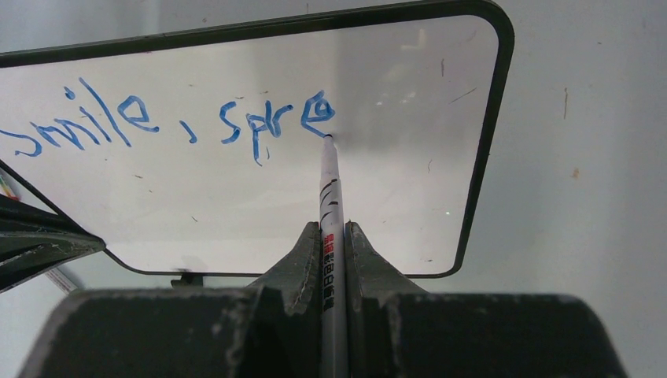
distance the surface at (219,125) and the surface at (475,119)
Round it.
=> 0.13 meters.
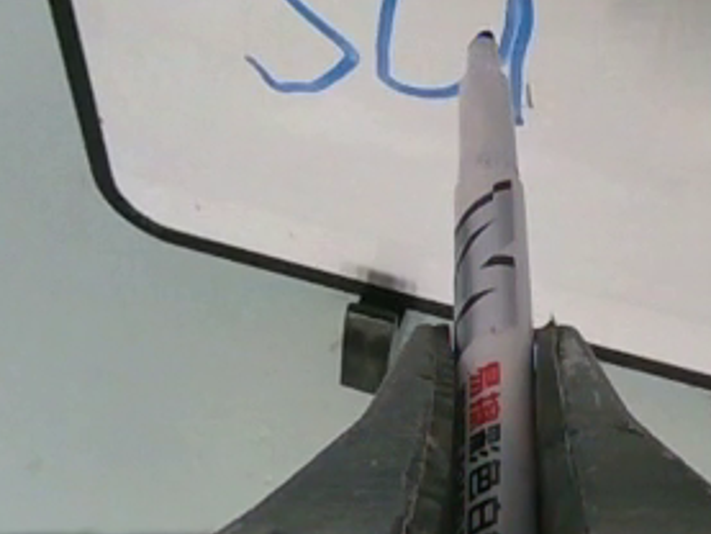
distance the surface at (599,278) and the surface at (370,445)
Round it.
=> 0.17 meters.
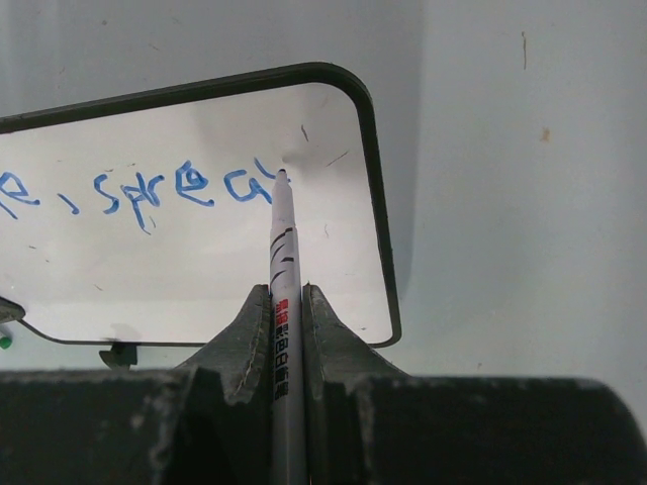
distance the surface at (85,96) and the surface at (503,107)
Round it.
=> 0.34 meters.
